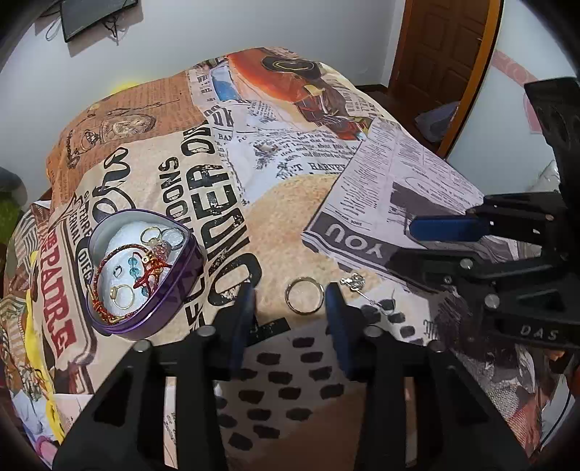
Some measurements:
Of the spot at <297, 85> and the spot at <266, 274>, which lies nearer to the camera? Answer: the spot at <266, 274>
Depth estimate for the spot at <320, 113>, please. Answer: approx. 41.3 cm
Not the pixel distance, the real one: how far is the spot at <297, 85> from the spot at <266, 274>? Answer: approx. 49.1 cm
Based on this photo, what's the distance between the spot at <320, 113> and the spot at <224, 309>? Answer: approx. 43.6 cm
